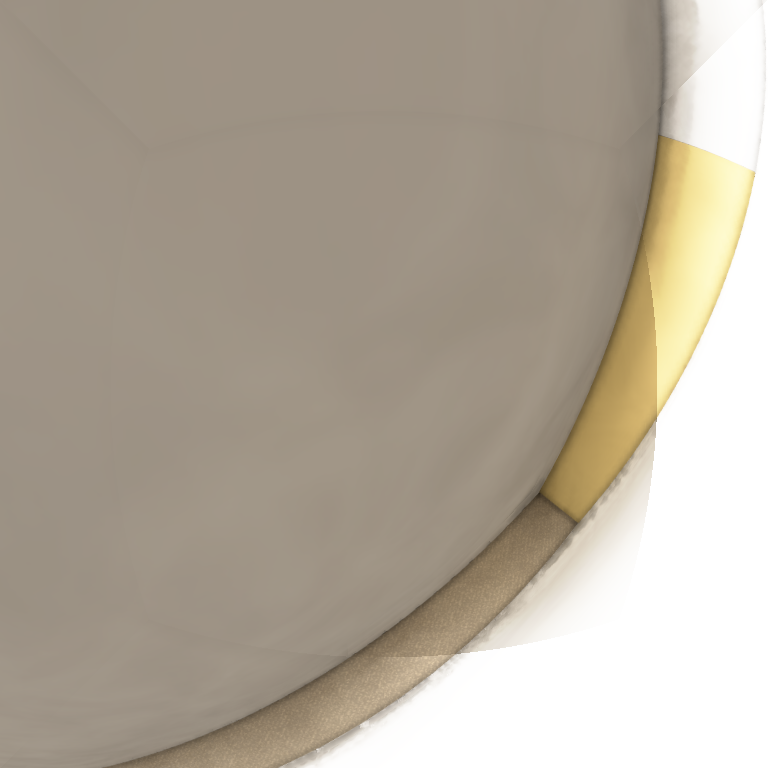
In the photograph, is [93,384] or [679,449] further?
[679,449]

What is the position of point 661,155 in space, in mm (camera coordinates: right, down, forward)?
(669, -551, 517)

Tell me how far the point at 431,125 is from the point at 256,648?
30.31 inches

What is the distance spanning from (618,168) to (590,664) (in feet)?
2.182

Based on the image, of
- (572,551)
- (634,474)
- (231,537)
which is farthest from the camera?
(572,551)

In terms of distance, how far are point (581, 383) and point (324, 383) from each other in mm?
896

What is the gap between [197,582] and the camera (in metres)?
0.287

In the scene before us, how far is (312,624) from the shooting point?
56.6 centimetres

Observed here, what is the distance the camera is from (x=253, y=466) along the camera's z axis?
0.858 feet

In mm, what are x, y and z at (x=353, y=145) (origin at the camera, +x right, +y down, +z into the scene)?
(-18, -144, 175)

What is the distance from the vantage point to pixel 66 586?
0.577ft

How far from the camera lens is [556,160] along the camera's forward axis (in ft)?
0.997

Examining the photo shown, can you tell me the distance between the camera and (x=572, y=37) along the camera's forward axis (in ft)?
0.680

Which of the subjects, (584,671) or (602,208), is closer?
(584,671)

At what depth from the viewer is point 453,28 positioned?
0.500ft

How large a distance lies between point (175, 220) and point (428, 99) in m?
0.182

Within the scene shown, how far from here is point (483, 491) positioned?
76.0cm

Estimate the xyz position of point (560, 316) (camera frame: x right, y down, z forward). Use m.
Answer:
(0.295, -0.113, 0.523)

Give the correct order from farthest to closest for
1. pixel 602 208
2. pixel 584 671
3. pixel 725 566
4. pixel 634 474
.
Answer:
pixel 634 474 → pixel 602 208 → pixel 584 671 → pixel 725 566

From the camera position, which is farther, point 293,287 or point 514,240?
point 514,240

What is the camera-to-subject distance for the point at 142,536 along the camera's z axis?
21.6 centimetres

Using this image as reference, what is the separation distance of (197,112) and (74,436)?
0.191 m

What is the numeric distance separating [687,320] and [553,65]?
0.798 m
